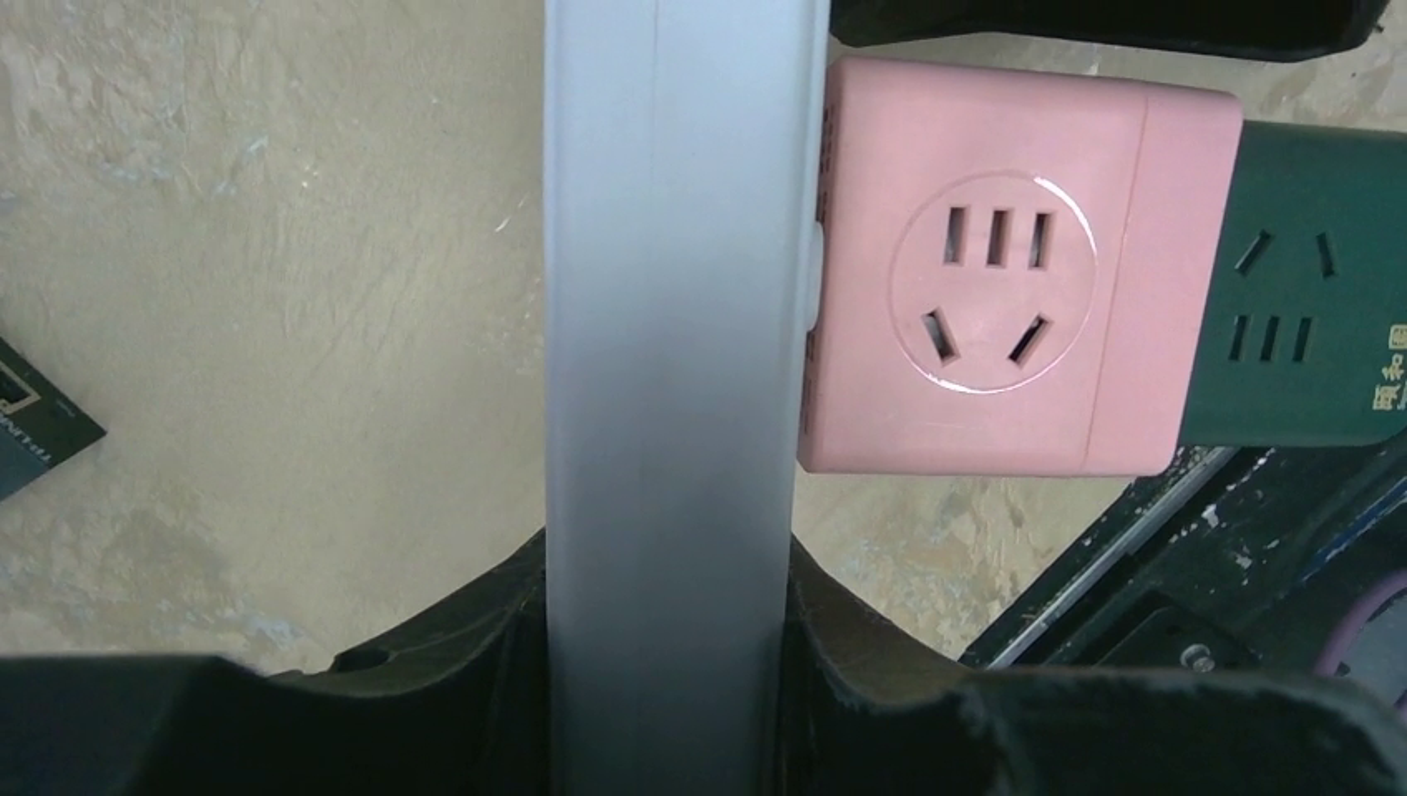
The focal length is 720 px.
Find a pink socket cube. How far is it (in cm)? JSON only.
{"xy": [1022, 186], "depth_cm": 9.7}
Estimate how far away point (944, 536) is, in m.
0.285
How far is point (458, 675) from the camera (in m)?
0.063
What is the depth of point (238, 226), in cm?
22.2
